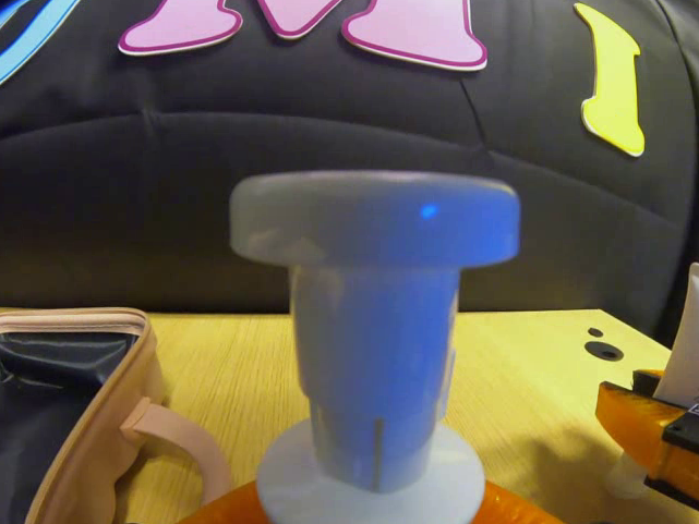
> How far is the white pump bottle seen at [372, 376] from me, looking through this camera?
54 millimetres.
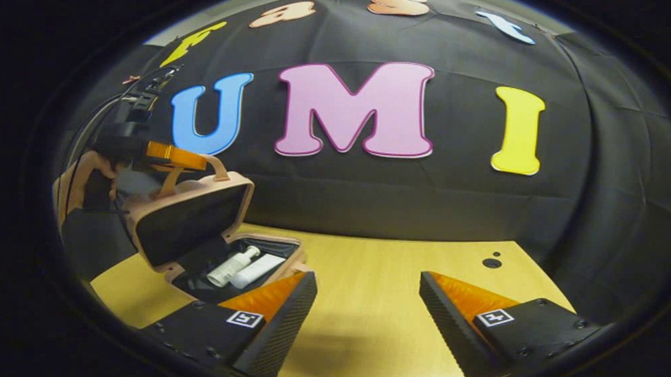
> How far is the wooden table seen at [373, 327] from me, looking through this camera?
289 millimetres.
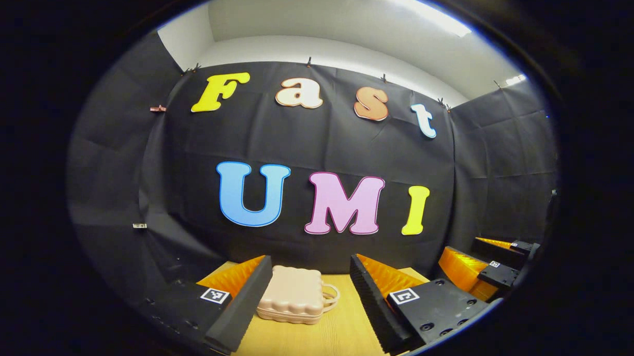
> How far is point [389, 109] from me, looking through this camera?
823 millimetres.
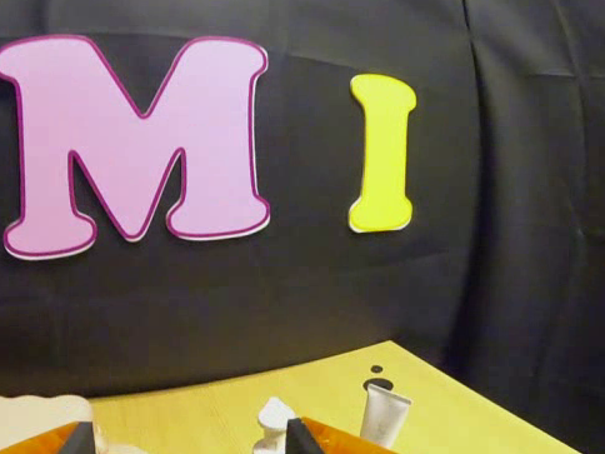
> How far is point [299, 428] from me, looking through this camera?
128 millimetres.
